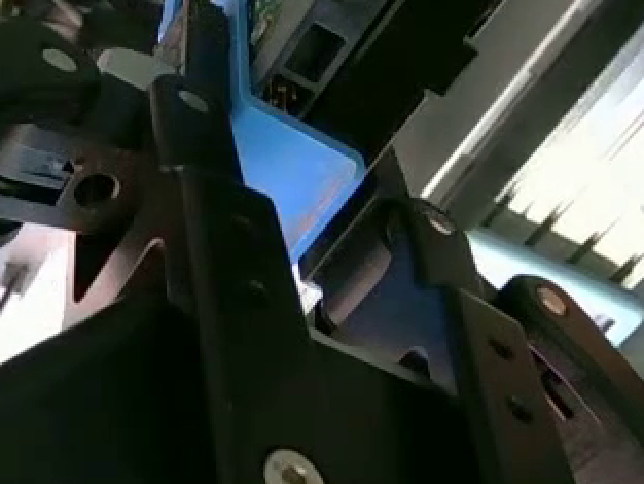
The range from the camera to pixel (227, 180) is 10.2 centimeters.
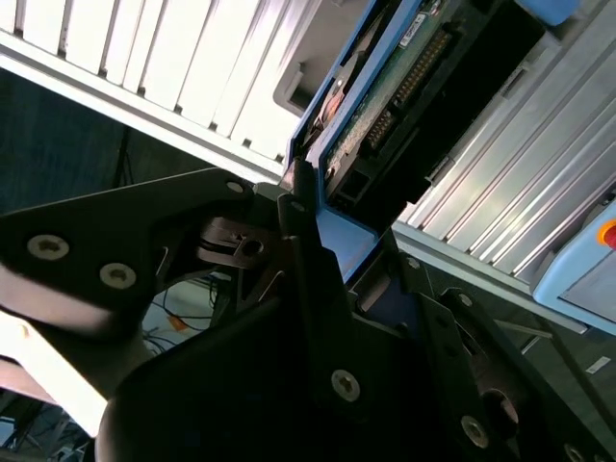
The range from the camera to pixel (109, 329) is 6.7 centimeters.
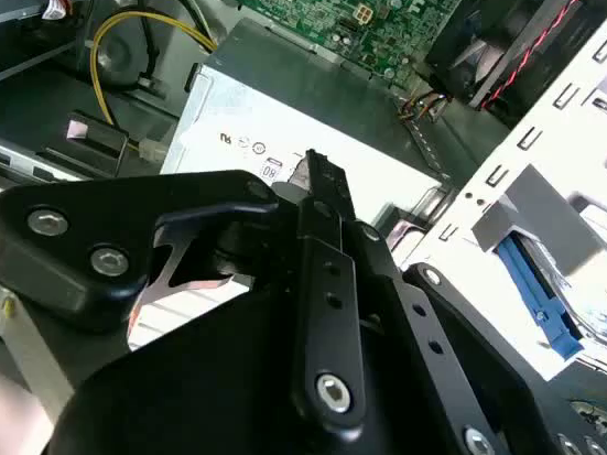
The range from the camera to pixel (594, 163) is 38.4 centimeters.
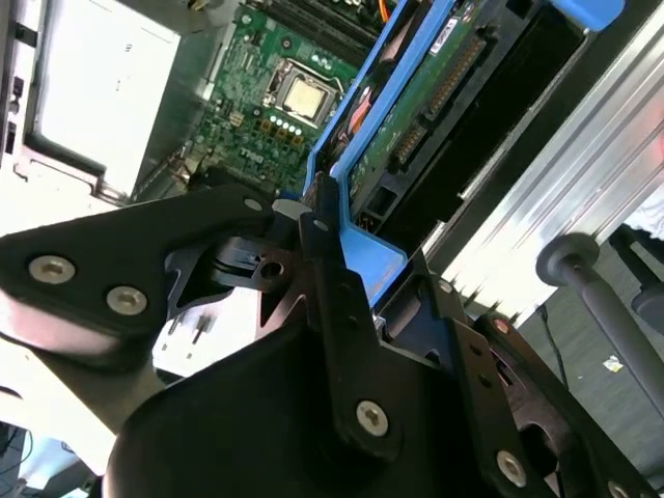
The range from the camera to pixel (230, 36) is 40.3 centimeters.
